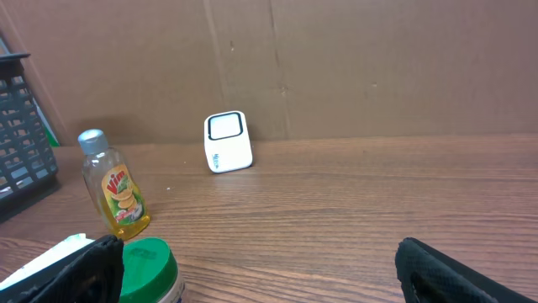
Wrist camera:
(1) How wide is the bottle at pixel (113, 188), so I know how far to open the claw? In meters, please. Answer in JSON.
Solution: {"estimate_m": 0.063}
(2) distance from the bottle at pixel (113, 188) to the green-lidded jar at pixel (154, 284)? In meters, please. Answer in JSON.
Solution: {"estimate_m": 0.202}
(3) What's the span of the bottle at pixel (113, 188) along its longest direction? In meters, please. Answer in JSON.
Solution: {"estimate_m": 0.164}
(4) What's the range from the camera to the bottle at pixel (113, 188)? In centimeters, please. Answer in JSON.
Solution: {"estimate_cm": 37.8}
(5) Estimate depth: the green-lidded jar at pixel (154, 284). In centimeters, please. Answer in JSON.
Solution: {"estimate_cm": 22.6}
